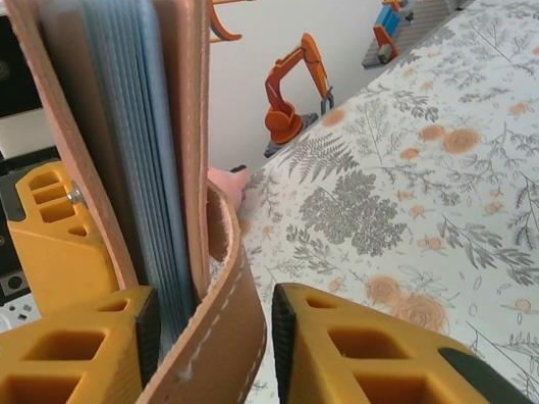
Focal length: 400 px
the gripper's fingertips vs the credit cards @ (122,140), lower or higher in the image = Lower
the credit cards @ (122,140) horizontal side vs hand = Left
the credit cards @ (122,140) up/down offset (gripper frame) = 4.2 centimetres up
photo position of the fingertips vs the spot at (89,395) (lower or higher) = Higher
